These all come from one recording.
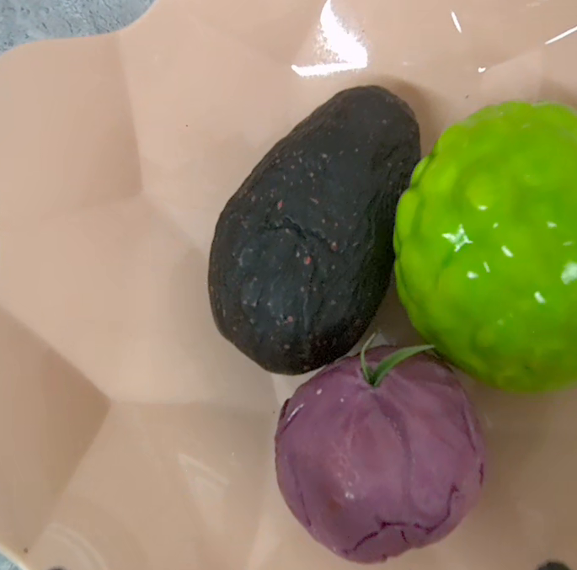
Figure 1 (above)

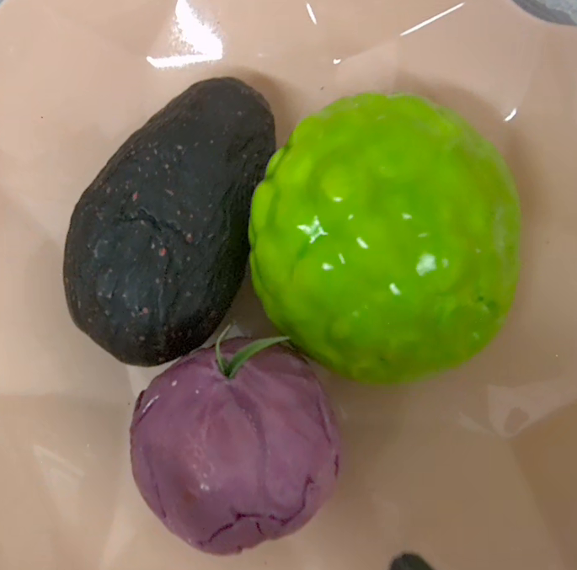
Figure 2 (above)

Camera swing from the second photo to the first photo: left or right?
left
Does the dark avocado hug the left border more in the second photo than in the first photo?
yes
